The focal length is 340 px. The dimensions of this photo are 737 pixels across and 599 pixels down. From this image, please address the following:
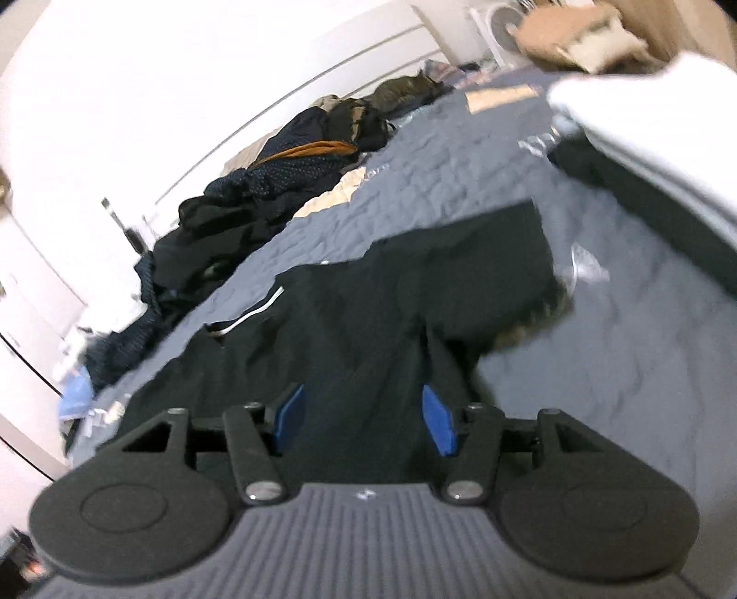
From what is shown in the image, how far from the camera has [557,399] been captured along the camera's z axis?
195mm

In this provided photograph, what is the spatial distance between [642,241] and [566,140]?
15.8cm

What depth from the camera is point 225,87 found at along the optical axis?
1.328m

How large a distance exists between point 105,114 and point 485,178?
207.2cm

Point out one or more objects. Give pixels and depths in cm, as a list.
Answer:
- white-trimmed collar (248, 314): 53.0 cm
- shirt (392, 314): 32.9 cm

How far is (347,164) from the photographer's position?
85.0 cm

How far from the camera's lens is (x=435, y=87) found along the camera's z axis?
42.72 inches

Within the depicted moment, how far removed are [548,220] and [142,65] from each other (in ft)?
6.656

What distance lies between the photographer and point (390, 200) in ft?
1.831

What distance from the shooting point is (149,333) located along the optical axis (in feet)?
2.358

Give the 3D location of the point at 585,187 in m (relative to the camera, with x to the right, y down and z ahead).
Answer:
(0.251, -0.138, 0.313)

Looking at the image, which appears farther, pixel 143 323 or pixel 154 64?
pixel 154 64

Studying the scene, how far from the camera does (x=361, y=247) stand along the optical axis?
49.6 centimetres

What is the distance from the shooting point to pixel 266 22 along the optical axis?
3.830 feet

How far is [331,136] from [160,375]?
2.502 feet

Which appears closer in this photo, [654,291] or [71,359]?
[654,291]

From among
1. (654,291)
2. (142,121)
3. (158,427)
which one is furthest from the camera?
(142,121)

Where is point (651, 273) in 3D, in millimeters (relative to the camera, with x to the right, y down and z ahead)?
(230, -28, 202)
